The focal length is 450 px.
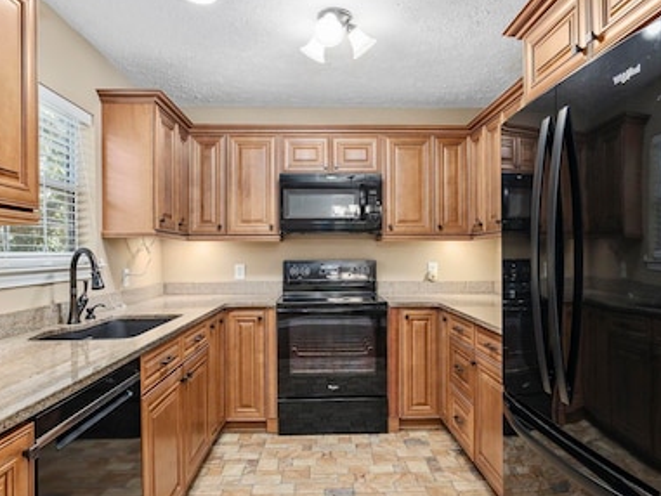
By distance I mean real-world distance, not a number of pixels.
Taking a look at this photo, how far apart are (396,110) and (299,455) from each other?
285 centimetres

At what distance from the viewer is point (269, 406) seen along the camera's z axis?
3.21 m

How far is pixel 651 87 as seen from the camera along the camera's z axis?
3.49 feet

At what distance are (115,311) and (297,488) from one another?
4.85ft

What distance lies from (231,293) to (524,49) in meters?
2.78

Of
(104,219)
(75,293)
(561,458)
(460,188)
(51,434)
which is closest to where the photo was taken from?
(51,434)

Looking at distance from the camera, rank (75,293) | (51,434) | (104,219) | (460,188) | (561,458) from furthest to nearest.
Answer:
1. (460,188)
2. (104,219)
3. (75,293)
4. (561,458)
5. (51,434)

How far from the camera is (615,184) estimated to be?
3.83 feet

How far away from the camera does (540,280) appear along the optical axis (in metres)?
1.49

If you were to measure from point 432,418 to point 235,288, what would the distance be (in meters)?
1.89

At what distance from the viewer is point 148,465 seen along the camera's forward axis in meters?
1.72

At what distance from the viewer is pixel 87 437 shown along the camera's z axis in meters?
1.29

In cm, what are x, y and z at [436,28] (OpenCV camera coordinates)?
(58, -121, 258)

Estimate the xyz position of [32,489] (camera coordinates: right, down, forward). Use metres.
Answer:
(-0.70, 0.57, 1.02)

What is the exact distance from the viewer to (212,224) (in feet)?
11.5

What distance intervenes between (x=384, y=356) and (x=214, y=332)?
1.20 m

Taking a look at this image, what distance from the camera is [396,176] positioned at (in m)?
3.59

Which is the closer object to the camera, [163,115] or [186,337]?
[186,337]

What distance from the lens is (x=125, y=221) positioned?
2.79 m

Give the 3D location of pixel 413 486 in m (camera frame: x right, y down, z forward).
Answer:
(0.45, 1.32, 2.46)

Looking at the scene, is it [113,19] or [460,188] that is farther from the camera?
[460,188]

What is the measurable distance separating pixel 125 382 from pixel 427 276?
2.84 m

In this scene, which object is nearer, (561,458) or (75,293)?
(561,458)
